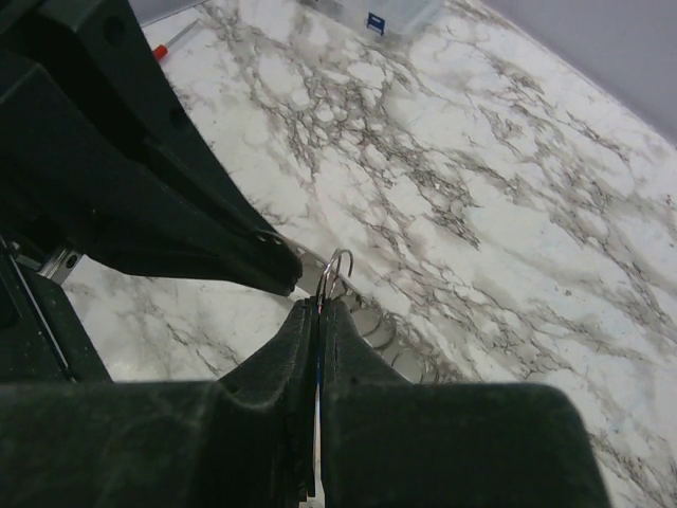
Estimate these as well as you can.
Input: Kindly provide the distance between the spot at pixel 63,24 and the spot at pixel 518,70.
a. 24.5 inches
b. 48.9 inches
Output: a. 24.5 inches
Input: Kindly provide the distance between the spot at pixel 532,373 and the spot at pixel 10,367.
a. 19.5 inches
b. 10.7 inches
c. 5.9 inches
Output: a. 19.5 inches
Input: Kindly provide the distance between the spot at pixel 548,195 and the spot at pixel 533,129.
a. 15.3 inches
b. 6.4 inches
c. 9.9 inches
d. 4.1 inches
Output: d. 4.1 inches
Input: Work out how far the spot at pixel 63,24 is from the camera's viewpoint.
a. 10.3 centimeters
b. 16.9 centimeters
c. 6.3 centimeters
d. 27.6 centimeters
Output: a. 10.3 centimeters
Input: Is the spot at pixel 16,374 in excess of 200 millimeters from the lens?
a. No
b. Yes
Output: b. Yes
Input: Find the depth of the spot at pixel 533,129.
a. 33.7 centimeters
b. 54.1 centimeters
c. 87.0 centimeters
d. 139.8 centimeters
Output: b. 54.1 centimeters
